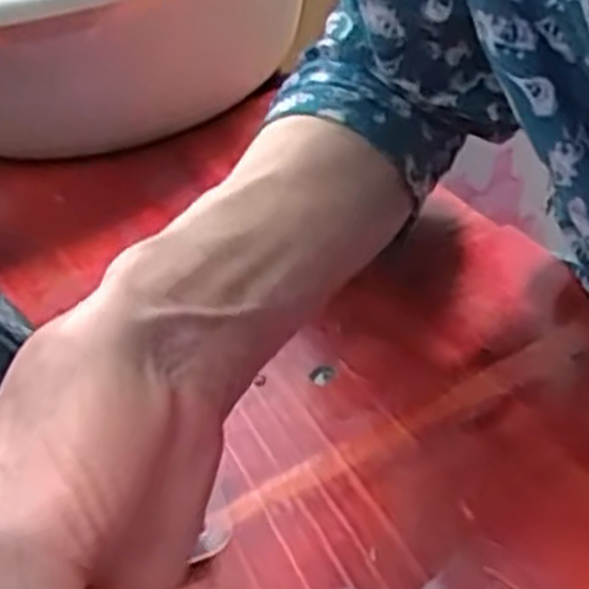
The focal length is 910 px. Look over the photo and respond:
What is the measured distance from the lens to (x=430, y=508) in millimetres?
300

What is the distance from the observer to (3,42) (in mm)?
468

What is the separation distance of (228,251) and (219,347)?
34 millimetres

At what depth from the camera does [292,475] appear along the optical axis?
0.322 metres

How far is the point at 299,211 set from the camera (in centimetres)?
29.8

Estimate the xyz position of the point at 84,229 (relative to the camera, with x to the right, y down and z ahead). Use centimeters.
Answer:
(-10.6, -3.3, 47.5)

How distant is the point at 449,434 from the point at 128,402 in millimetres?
150

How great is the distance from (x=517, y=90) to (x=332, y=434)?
5.71 inches

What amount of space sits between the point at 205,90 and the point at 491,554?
13.75 inches

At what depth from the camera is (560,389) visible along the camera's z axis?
0.335 metres

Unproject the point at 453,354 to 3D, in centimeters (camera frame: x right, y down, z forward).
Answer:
(6.3, 2.4, 35.6)

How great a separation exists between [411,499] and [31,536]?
0.148 meters

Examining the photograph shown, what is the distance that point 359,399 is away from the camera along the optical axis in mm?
347

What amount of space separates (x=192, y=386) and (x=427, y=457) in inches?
4.75

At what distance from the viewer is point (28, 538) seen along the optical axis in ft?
0.630

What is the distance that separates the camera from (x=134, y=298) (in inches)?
8.83

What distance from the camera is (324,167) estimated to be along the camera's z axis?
0.318 m

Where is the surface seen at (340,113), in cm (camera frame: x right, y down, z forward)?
(1.7, -6.6, 33.3)
